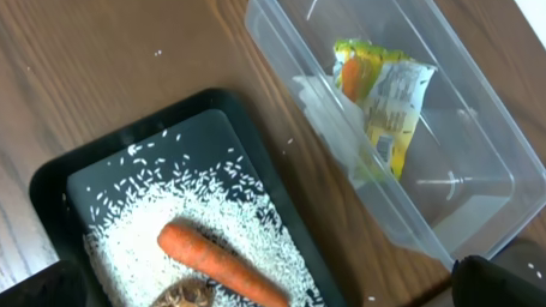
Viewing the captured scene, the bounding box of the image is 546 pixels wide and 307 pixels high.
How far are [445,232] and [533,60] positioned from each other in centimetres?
27.0

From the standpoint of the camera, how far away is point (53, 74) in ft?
1.169

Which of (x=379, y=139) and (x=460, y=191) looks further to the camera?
(x=460, y=191)

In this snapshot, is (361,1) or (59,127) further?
(361,1)

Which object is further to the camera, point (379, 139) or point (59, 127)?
point (379, 139)

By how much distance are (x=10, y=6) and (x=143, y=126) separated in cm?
17.2

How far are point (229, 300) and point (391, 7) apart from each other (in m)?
0.320

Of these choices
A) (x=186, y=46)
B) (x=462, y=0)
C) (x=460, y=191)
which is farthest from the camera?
(x=462, y=0)

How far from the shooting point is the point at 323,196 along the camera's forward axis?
40.0 centimetres

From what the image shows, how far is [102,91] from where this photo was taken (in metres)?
0.364

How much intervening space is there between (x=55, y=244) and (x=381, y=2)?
36.4cm

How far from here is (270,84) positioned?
0.403 m

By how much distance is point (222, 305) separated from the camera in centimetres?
36.0

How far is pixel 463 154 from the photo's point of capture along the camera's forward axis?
410 millimetres

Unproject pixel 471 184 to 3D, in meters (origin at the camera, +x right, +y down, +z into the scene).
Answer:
(0.212, 0.032, 0.418)

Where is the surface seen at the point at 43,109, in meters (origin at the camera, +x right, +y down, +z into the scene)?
(-0.210, -0.040, 0.351)

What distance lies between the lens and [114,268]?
0.344 meters

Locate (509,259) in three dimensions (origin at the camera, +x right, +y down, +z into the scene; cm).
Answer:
(26.3, 11.8, 43.6)

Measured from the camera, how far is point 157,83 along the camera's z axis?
1.236ft

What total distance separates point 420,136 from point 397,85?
0.078 metres

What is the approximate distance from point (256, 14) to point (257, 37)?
0.122 feet

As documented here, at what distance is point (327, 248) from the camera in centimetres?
39.4

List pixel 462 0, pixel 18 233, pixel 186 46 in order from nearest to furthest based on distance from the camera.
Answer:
pixel 18 233, pixel 186 46, pixel 462 0
